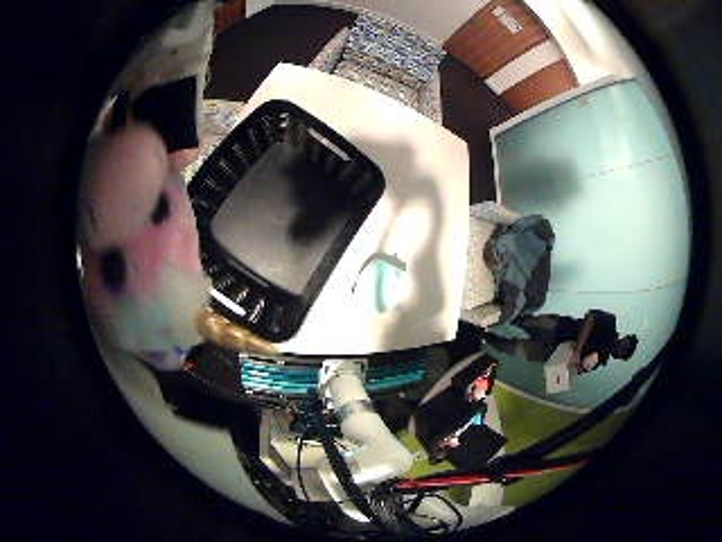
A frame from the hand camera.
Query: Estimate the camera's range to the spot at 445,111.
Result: The spot at 445,111 lies at roughly 1.973 m from the camera.
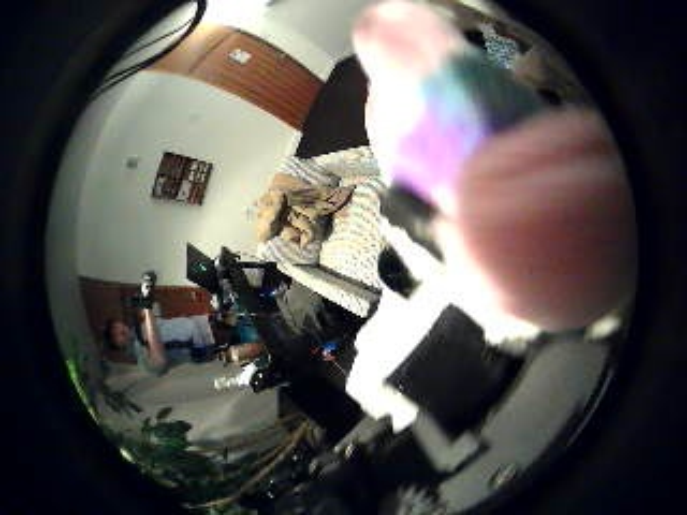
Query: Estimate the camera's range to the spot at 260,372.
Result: The spot at 260,372 lies at roughly 0.578 m from the camera.
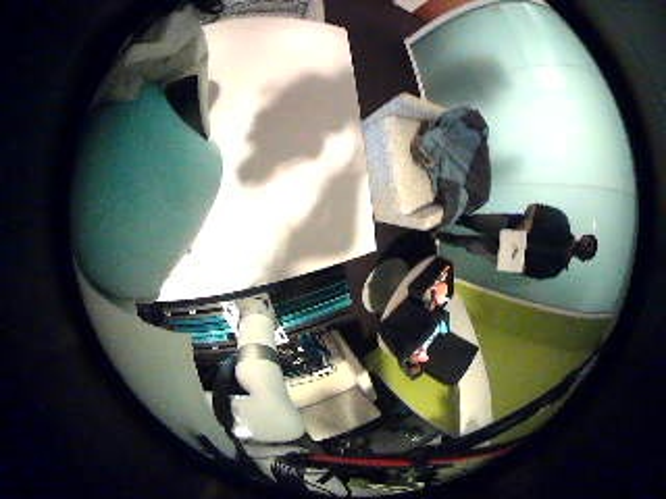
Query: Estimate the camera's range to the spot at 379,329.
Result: The spot at 379,329 lies at roughly 0.850 m from the camera.
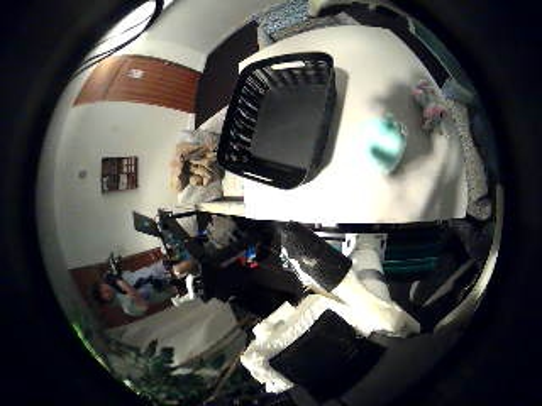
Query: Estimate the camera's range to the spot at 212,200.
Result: The spot at 212,200 lies at roughly 1.067 m from the camera.
